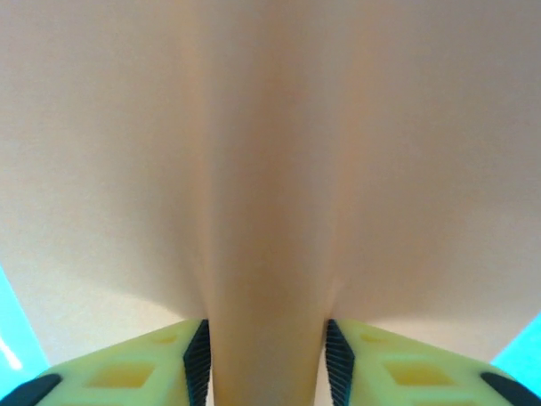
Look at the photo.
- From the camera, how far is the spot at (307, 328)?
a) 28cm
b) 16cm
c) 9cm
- c) 9cm
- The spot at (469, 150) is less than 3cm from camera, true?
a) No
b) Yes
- a) No
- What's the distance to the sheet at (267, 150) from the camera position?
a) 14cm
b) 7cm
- b) 7cm
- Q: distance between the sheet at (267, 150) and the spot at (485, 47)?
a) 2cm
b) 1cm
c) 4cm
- c) 4cm
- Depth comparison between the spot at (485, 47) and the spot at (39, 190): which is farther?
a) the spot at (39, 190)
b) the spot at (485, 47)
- a) the spot at (39, 190)
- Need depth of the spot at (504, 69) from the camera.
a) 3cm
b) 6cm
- b) 6cm
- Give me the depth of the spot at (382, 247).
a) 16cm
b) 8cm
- b) 8cm
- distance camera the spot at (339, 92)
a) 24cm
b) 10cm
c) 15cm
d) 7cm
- d) 7cm
